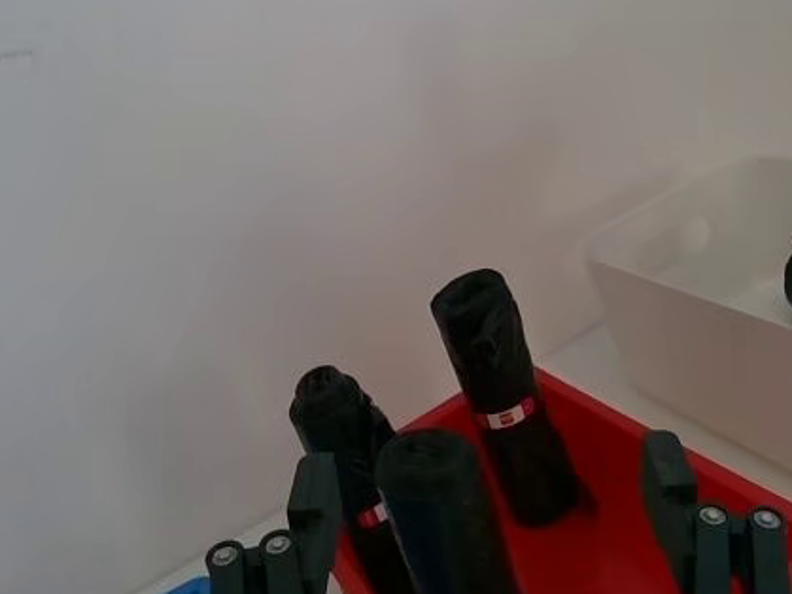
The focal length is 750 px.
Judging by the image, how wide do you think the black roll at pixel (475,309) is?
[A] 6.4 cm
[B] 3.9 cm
B
